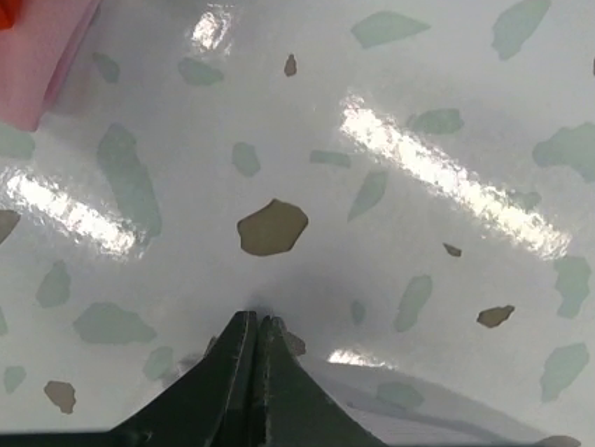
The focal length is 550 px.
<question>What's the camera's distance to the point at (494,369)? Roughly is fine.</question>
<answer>6 inches</answer>
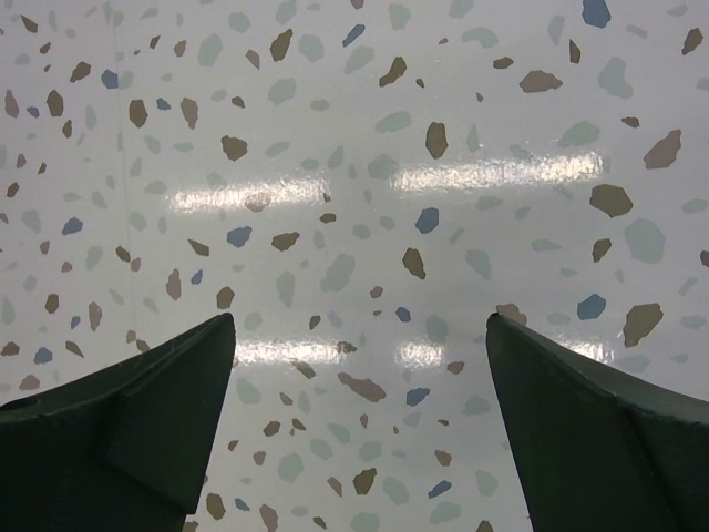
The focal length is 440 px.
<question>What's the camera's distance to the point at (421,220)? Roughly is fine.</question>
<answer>10 inches</answer>
